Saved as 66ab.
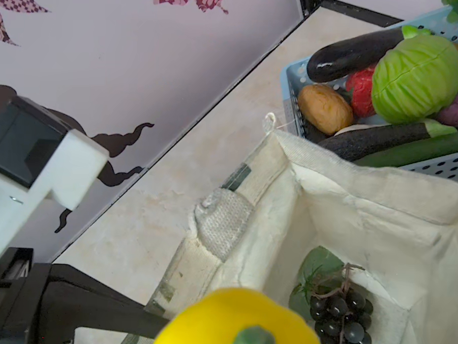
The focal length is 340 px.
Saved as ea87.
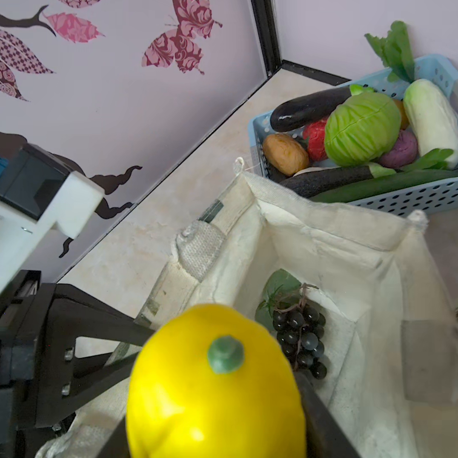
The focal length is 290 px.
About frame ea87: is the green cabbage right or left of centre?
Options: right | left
right

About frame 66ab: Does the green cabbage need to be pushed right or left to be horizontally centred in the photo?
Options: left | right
left

